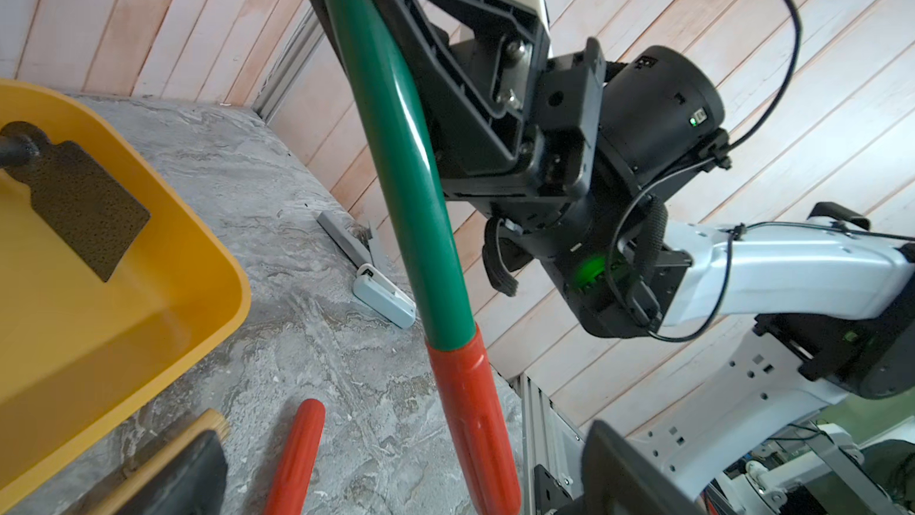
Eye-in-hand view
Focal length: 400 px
If you tore the picture into two strips with a vertical tear separating the green hoe located at (387, 130) from the dark grey hoe located at (81, 210), which strip would the green hoe located at (387, 130) be on, the right or left strip?
1) left
2) right
2
Scanning the picture right to left like Arabic text, which would you reach first, the green hoe located at (387, 130) or the dark grey hoe located at (81, 210)?
1) the green hoe
2) the dark grey hoe
1
